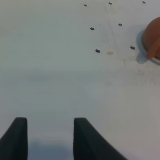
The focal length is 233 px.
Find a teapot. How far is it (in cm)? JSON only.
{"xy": [157, 38], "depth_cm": 42.2}
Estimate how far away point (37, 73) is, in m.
0.420
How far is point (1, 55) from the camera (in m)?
0.443
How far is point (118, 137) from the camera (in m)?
0.354
